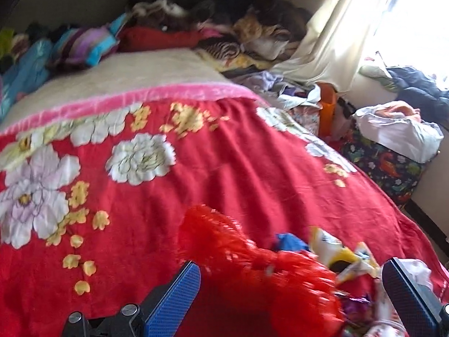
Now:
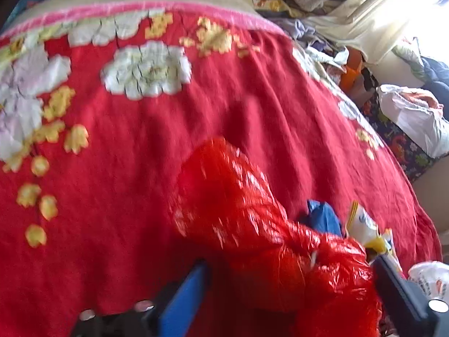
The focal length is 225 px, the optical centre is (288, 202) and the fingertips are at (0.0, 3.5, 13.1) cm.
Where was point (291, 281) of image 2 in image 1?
[251, 287]
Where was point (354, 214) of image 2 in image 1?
[315, 236]
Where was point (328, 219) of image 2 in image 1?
[292, 243]
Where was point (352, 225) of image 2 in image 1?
[315, 245]
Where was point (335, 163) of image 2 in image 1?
[303, 200]
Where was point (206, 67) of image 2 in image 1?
[185, 147]
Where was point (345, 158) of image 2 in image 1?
[314, 193]
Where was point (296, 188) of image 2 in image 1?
[268, 228]
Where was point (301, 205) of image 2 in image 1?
[273, 239]
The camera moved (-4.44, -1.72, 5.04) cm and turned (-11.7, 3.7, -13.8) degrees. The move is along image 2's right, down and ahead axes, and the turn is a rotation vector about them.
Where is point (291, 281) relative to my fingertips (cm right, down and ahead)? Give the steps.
Same point in image 1: (251, 287)
Lens distortion: too large to triangulate
Depth by eye ≈ 9.7 cm
Right of the camera ≈ 0.2 cm
Down from the camera ≈ 3.6 cm
From the fingertips = (right, down, depth) - fingertips = (0.2, 3.6, 9.7) - (0.0, 3.5, 13.1) = (0.2, 0.1, -3.4) cm
Is that point where the fingertips would close? maybe
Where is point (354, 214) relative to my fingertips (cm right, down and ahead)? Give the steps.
Same point in image 1: (315, 236)
Lens distortion: small
Without the rotation = (315, 236) rotated by (11.7, -3.7, 13.8) degrees = (297, 194)
Parallax in x = 297 - 354 = -57 px
Pixels from centre = 297 - 288 = 9 px
Depth = (focal length * move right - pixels from centre * move ahead) / parallax = (225 * (-4.44) - 9 * 5.04) / (-57) = (-999 - 45.36) / (-57) = -1044.36 / (-57) = 18.3 cm
Right of the camera ≈ 5.5 cm
Down from the camera ≈ 1.0 cm
From the fingertips = (right, down, depth) - fingertips = (5.5, 1.0, 18.3) - (0.0, 3.5, 13.1) = (5.5, -2.5, 5.2) cm
Is that point where the fingertips would close? no
